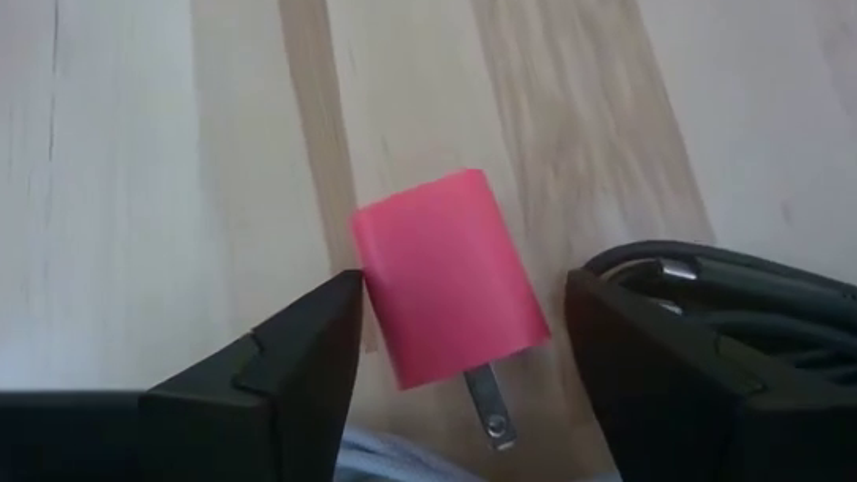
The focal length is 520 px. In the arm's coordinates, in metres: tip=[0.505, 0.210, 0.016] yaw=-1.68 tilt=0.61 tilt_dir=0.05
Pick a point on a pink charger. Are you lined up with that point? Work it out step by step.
Pink charger: pixel (453, 299)
Going straight down, the gripper lands at: (467, 289)
Offset right in the picture ≈ -0.003 m
Offset up in the picture ≈ -0.002 m
Picture right, in the arm's axes = (cos(yaw), sin(yaw)) = (cos(-1.68), sin(-1.68)) = (-0.109, -0.994)
Picture up, in the arm's axes = (-sin(yaw), cos(yaw)) = (0.994, -0.109)
Move = offset right · picture right + offset up · picture up = -0.003 · (-0.109, -0.994) + (-0.002) · (0.994, -0.109) = (-0.002, 0.003) m
New position = tip + move = (0.505, 0.210) + (-0.002, 0.003) = (0.503, 0.213) m
Length of the move = √((-0.002)² + 0.003²) = 0.004 m
Lined up (within 0.02 m)? 0.004 < 0.02, so yes
